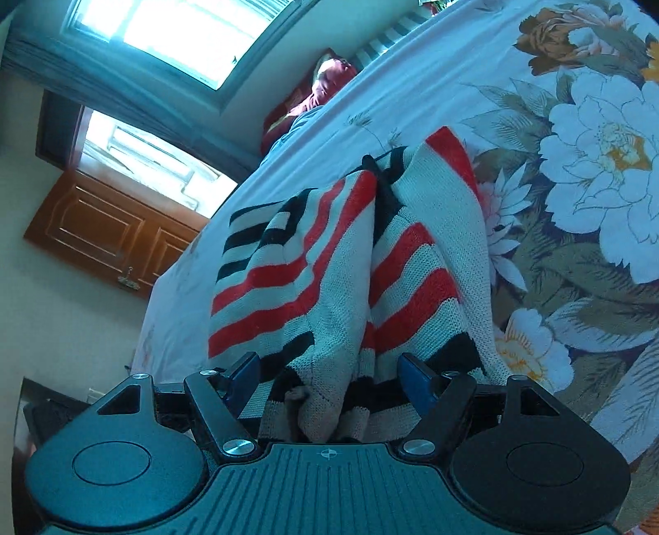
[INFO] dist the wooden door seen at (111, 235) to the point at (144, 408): 255.9 centimeters
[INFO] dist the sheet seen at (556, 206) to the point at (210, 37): 207.7 centimeters
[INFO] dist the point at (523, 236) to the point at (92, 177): 290.4 centimeters
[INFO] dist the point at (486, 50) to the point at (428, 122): 10.8 centimeters
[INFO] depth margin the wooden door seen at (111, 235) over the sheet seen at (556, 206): 183.0 centimeters
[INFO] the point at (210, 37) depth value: 131.8 centimeters
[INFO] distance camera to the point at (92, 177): 191.9 centimeters
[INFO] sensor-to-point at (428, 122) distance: 22.9 centimeters
